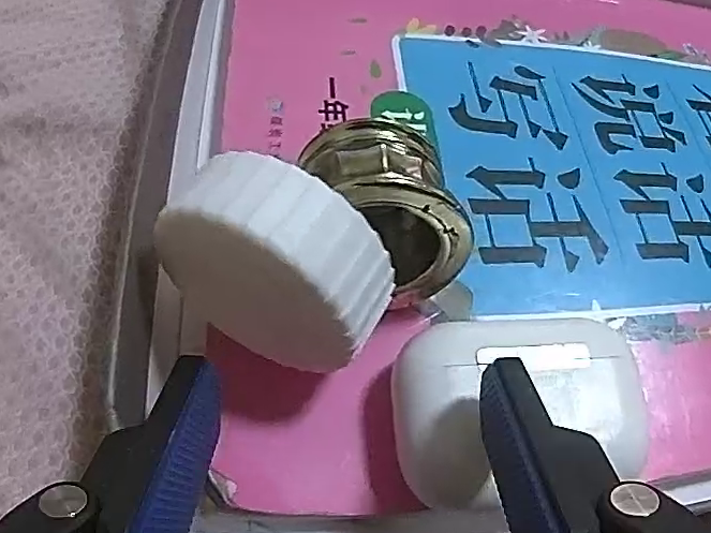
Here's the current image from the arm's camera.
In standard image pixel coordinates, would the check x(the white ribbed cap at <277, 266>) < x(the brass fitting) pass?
yes
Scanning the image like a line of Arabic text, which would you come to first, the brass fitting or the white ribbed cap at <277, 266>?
the brass fitting
